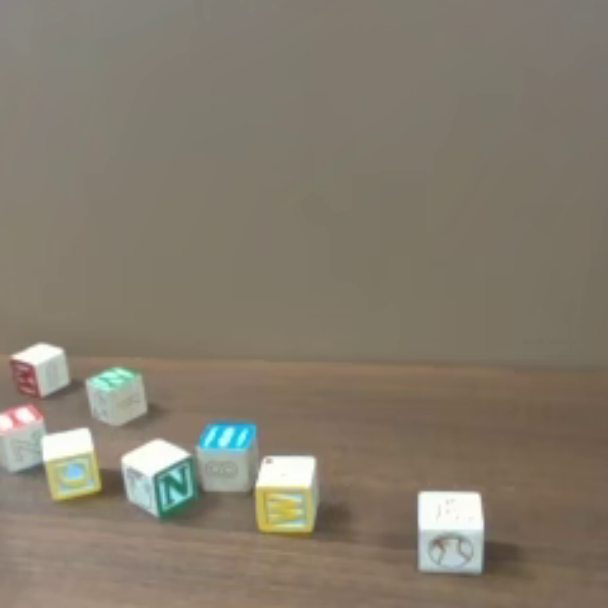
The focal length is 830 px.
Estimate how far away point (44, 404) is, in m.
0.623
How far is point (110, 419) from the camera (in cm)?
57.9
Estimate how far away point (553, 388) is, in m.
0.574
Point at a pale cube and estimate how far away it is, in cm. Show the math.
Pixel: (449, 510)
Edges: (450, 492), (450, 571)
Span in pixels = 571 − 492 = 79 px
Physical span ≈ 3.8 cm
Depth = focal length × physical span ÷ span in pixels = 830 × 3.8 ÷ 79 = 39.9 cm
